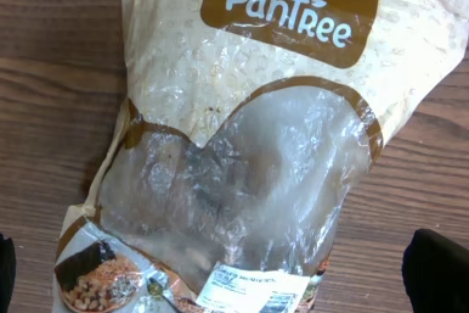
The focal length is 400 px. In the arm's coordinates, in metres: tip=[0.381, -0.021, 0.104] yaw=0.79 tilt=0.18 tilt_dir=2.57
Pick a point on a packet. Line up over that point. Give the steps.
Packet: pixel (298, 11)
Where the gripper would land: (202, 142)
Error right in the image ≈ 0.037 m
Error up in the image ≈ 0.055 m
Image right, in the arm's axes = (cos(yaw), sin(yaw)) = (cos(0.79), sin(0.79)) = (0.704, 0.710)
Image up, in the arm's axes = (-sin(yaw), cos(yaw)) = (-0.710, 0.704)
Move = error right · image right + error up · image up = 0.037 · (0.704, 0.710) + 0.055 · (-0.710, 0.704) = (-0.013, 0.065) m
New position = tip + move = (0.381, -0.021) + (-0.013, 0.065) = (0.368, 0.044) m
Distance to move = √((-0.013)² + 0.065²) = 0.066 m
Lined up already (within 0.02 m)? 0.066 ≥ 0.02, so no
